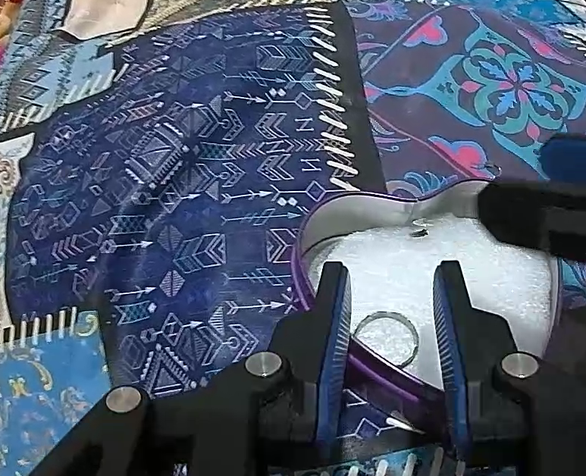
camera distance the point at (252, 51) minus the point at (405, 386) - 10.0 cm
Euclidean distance the patchwork bedspread @ (211, 142) to the point at (117, 65) - 11.1 cm
